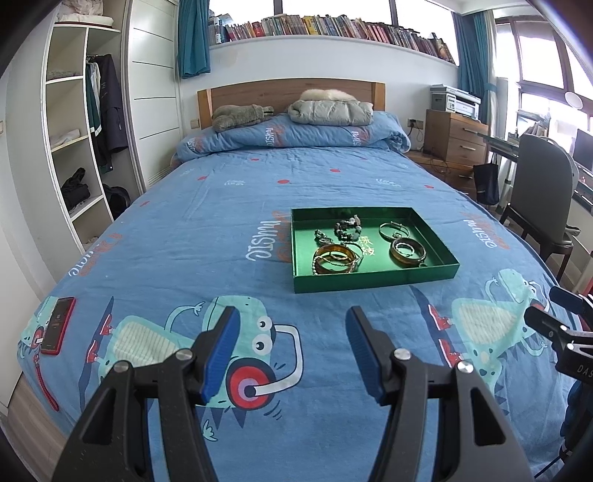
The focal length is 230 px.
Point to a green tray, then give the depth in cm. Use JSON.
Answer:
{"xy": [374, 279], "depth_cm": 33.2}

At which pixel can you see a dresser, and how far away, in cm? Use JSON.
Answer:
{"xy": [454, 139], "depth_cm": 133.3}

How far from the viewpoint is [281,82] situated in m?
1.45

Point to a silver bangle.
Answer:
(394, 227)

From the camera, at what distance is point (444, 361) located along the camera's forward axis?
225mm

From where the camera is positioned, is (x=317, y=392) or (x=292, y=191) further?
(x=292, y=191)

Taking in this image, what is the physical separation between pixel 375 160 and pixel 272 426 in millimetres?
1194

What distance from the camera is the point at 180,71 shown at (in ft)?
4.29

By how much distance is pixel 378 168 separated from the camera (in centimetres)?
93.3

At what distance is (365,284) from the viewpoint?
338 millimetres

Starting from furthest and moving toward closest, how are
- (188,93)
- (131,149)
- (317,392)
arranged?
1. (188,93)
2. (131,149)
3. (317,392)

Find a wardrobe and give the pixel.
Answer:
(78, 133)

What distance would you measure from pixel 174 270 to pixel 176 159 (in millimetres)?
1232

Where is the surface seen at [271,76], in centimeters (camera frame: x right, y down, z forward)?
(-17.6, -140.6, 145.1)

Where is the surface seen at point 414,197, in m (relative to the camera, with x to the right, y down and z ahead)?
(0.394, -0.172, 0.654)

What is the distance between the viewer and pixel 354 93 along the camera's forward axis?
147.9 cm

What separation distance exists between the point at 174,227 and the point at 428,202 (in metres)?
0.75

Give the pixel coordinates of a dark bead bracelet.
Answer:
(348, 226)

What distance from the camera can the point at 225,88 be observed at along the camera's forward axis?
146.0 cm

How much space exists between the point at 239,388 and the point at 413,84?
2310mm

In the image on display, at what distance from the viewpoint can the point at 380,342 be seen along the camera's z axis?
0.278ft

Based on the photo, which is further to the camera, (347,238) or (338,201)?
(338,201)

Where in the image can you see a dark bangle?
[407, 253]
